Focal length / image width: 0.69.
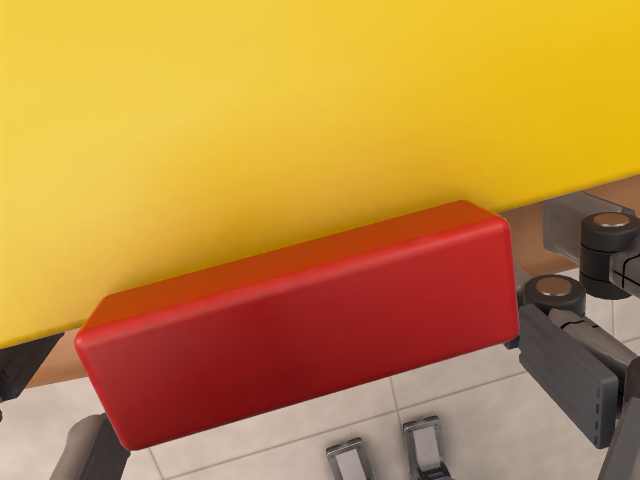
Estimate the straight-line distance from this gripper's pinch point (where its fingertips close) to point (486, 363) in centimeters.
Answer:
111.1

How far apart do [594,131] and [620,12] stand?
0.056ft

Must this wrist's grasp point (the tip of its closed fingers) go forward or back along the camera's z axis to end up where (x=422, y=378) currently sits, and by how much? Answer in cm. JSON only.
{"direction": "forward", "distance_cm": 96.6}

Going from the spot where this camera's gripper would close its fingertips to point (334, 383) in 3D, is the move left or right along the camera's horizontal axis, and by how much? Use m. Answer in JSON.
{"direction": "right", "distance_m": 0.017}

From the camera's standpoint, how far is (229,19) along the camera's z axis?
0.058 metres

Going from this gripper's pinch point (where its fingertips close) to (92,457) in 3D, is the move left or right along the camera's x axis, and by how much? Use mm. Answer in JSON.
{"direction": "left", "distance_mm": 57}

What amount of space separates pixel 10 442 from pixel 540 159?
50.31 inches

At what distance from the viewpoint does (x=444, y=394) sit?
1142 mm

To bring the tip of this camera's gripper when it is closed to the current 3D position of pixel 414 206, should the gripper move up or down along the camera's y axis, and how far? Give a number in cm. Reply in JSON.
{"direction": "up", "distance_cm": 3.3}

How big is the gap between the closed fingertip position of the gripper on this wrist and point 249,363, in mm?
92

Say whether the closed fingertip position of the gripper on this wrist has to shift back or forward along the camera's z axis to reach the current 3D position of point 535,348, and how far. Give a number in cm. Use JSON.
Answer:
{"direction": "back", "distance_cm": 3.9}

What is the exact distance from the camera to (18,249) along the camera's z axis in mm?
63

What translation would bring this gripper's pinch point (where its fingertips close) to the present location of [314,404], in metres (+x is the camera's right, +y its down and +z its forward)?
(0.001, 0.375, 0.943)

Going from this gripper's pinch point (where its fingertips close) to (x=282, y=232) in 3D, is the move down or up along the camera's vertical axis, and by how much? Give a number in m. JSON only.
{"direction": "up", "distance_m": 0.029}

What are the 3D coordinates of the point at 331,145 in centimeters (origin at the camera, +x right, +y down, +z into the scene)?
(0.2, -1.4, 6.5)

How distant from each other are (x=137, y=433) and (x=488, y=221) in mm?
56

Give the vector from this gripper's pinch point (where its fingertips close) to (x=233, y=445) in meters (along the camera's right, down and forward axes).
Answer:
(-0.198, 0.476, 0.944)

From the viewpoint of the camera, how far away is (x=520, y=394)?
117.7 cm

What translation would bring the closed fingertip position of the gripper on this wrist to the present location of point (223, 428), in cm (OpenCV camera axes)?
(-21.8, 42.6, 92.5)

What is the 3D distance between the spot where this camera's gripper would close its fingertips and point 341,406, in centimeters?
103.3
